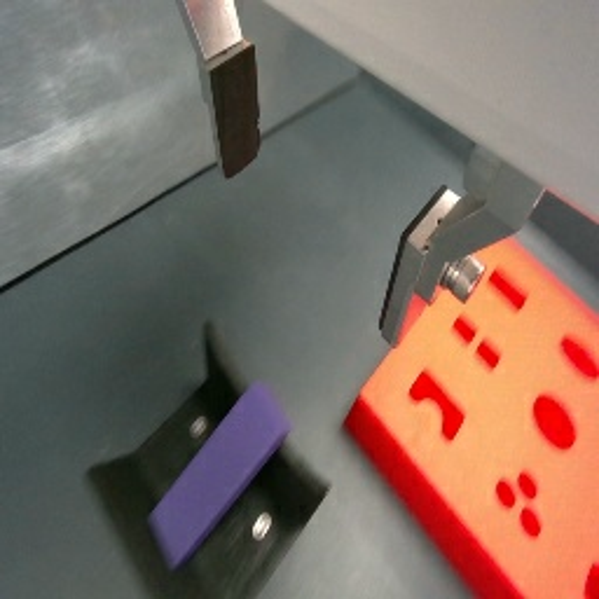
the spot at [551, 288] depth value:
364 millimeters
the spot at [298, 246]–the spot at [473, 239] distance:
312 millimeters
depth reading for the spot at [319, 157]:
477 millimeters
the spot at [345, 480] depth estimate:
300 millimeters
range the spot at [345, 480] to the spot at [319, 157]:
308 millimeters
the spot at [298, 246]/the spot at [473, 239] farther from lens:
the spot at [298, 246]
